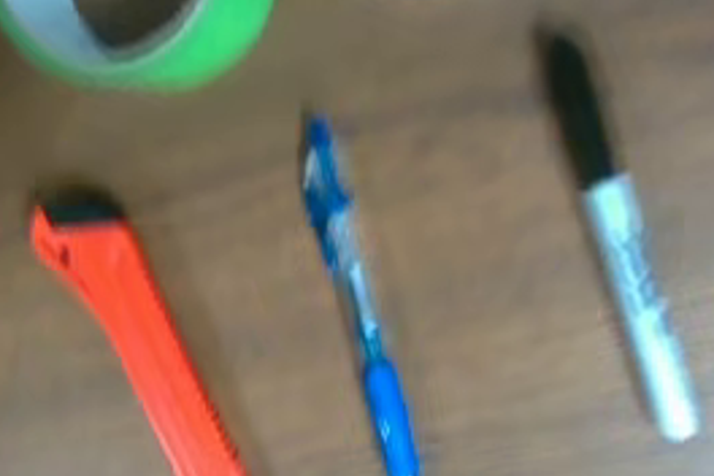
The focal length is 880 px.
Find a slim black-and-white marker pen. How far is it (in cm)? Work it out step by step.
Position in the image: (609, 196)
Opposite edges: (556, 35), (685, 440)
Apparent span = √((685 - 556)² + (440 - 35)²) = 425 px
Real span ≈ 13.7 cm
Depth = focal length × real span / apparent span = 880 × 13.7 / 425 = 28.4 cm
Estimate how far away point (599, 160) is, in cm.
27.6
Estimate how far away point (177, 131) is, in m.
0.328
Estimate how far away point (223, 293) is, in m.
0.329
